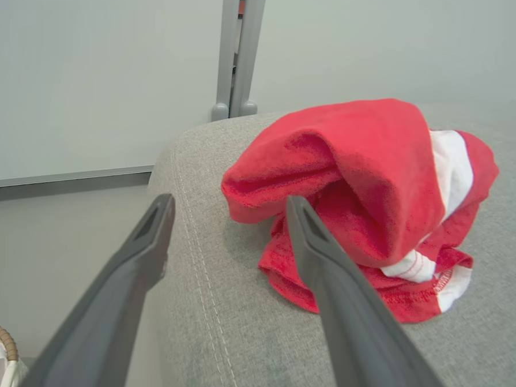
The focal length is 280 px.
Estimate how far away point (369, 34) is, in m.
0.614
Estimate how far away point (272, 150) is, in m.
0.150
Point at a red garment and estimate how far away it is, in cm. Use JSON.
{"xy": [394, 179], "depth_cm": 12.2}
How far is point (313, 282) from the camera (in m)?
0.082
